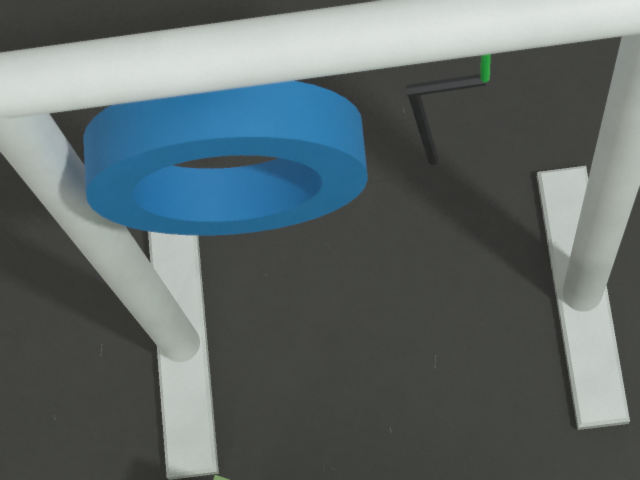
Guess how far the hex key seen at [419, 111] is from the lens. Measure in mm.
Somewhere near 613 millimeters.
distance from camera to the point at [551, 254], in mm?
922 millimeters.
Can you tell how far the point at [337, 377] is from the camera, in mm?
Close to 922 millimeters.
